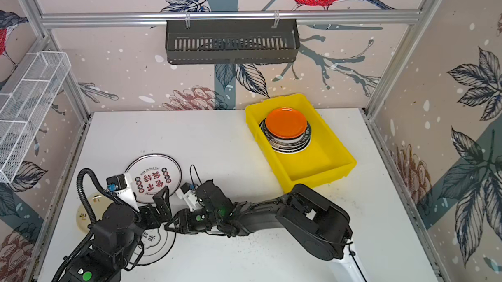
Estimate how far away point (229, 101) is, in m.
1.259
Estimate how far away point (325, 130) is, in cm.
106.5
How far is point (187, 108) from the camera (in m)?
1.283
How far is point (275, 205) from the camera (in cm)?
62.8
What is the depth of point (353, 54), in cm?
110.6
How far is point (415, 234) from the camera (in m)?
0.912
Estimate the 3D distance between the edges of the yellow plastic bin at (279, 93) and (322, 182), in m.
0.406
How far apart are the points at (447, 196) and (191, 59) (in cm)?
85.8
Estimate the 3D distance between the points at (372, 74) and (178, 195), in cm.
87.3
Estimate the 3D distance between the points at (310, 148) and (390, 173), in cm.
29.2
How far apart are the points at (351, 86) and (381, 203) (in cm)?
48.2
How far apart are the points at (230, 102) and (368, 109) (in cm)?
58.5
